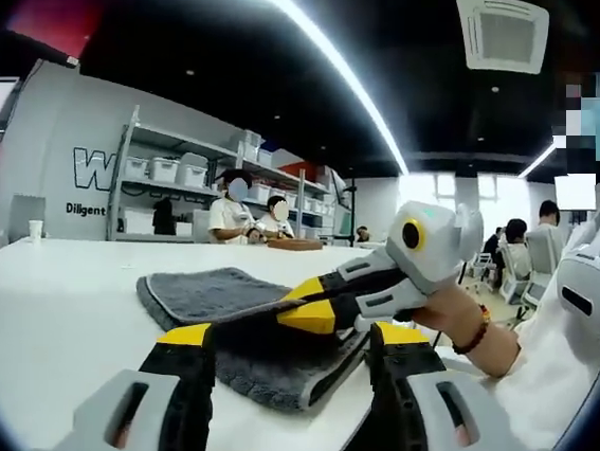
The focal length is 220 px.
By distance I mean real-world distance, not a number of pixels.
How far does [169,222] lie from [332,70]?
8.893ft

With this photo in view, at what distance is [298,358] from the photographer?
0.178 meters

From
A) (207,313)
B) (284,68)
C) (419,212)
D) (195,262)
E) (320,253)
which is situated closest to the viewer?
(419,212)

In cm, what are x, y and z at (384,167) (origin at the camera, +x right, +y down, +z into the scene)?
(222.1, -150.3, 545.0)

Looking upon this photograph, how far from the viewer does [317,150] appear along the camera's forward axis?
15.491 feet

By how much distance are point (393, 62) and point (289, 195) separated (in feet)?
8.859

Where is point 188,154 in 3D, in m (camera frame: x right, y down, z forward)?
(-1.230, -0.803, 2.196)

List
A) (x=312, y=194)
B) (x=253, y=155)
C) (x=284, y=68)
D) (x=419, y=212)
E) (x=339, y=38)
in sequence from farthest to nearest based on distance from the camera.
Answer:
(x=312, y=194) → (x=253, y=155) → (x=284, y=68) → (x=339, y=38) → (x=419, y=212)

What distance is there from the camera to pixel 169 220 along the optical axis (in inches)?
89.65

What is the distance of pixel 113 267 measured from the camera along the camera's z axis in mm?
403

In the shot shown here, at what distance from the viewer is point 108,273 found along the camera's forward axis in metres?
0.348

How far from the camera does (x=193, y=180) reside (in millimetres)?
2243

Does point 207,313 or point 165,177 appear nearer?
point 207,313

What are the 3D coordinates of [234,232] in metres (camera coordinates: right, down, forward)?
(-0.483, 0.050, 1.608)

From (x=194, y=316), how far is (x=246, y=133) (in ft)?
10.286

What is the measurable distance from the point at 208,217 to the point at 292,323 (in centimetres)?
188.5

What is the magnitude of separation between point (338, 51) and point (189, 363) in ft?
7.623

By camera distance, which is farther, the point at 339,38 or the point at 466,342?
the point at 339,38

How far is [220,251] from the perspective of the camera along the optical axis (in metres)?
1.015

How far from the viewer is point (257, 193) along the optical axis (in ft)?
10.562

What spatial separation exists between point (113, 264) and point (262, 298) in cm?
44.1

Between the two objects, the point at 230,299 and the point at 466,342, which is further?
the point at 230,299

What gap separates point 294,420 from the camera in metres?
0.111
